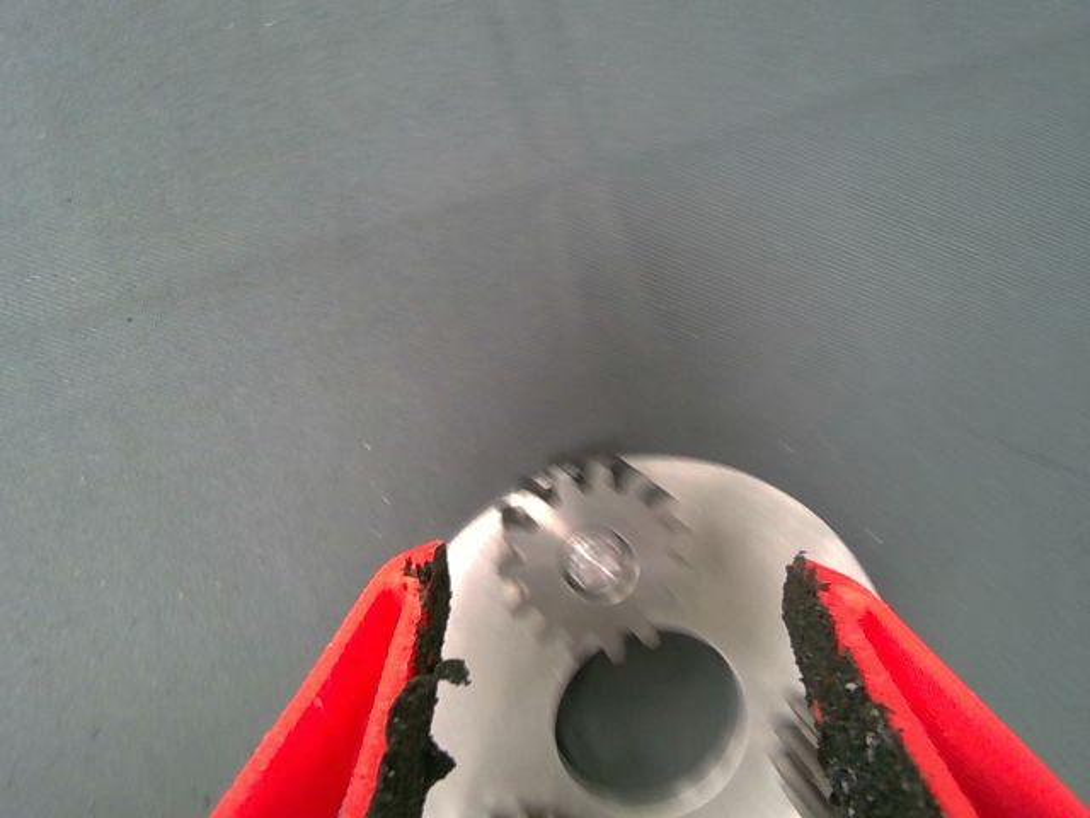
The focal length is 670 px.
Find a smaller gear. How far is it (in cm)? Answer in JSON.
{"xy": [596, 537], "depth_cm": 16.0}
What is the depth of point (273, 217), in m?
0.163
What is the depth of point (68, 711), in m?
0.165
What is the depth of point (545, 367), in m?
0.173
